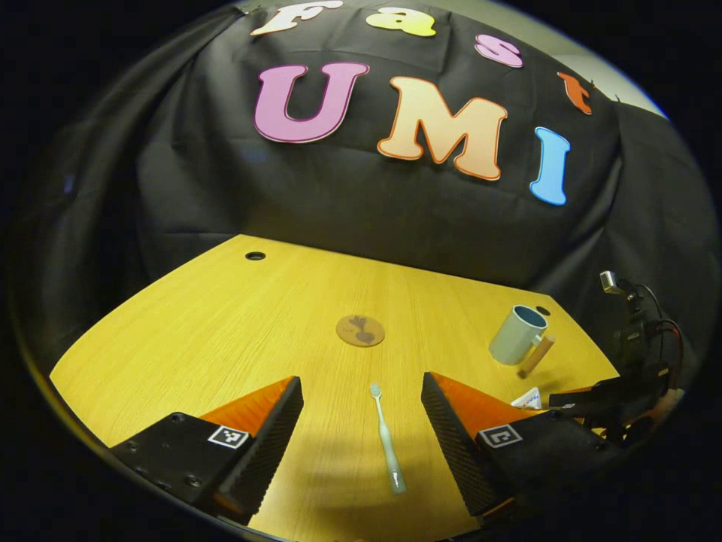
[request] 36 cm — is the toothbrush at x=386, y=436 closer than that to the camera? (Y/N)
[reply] Y
